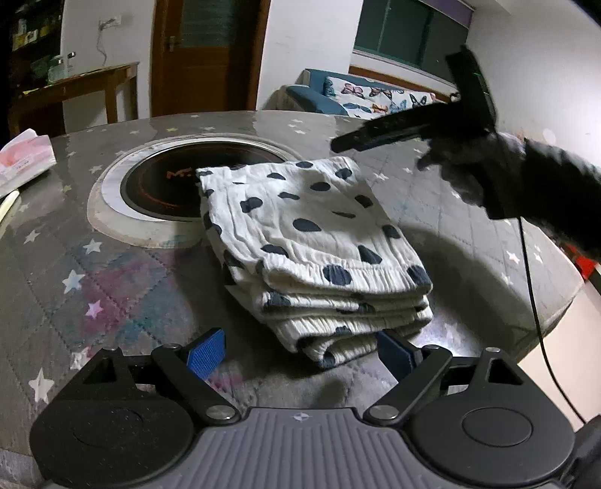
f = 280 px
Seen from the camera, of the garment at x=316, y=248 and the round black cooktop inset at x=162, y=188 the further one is the round black cooktop inset.
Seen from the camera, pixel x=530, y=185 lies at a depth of 20.7 cm.
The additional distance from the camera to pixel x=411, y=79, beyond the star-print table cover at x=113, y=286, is 228.9 cm.
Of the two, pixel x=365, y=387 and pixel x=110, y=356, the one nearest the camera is pixel x=110, y=356.
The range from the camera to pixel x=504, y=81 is 211.6 cm.
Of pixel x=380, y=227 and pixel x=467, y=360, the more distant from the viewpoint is pixel x=380, y=227.
